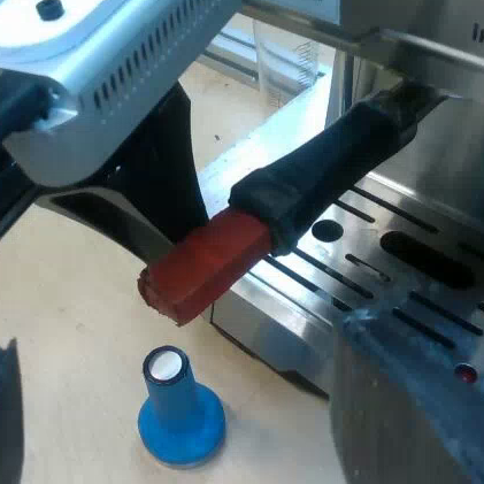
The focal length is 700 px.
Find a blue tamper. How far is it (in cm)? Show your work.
Pixel: (181, 415)
Opposite edges: (140, 435), (204, 386)
Apparent size = sqrt((204 - 140)**2 + (435 - 386)**2) = 81 px
Real size ~ 4.6 cm
Depth = focal length * real size / apparent size = 700 * 4.6 / 81 = 39.8 cm
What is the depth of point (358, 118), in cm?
28.5
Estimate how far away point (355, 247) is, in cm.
41.7
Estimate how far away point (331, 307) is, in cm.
39.1
